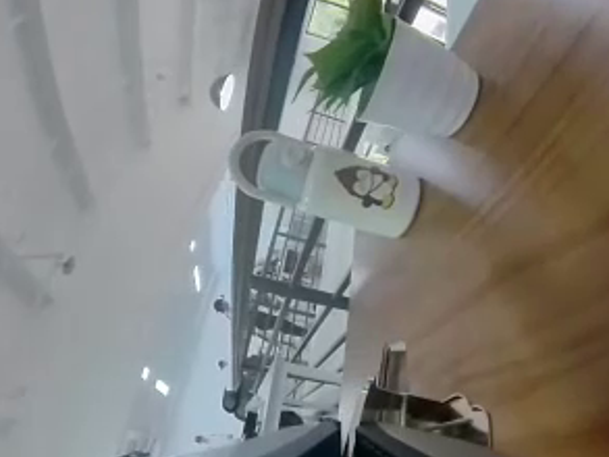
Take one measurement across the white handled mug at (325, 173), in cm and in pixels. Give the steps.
Physical size ≈ 7.7 cm
Opposite edges: (313, 215), (333, 148)
Size in pixels = √((333 − 313)² + (215 − 148)²) = 70 px
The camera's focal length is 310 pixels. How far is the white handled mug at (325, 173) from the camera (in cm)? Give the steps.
Distance = focal length × physical size / size in pixels = 310 × 7.7 / 70 = 34.1 cm
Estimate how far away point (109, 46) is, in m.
2.58
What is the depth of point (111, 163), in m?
3.58
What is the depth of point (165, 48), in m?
3.41
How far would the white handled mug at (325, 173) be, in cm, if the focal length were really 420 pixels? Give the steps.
Distance = focal length × physical size / size in pixels = 420 × 7.7 / 70 = 46.2 cm
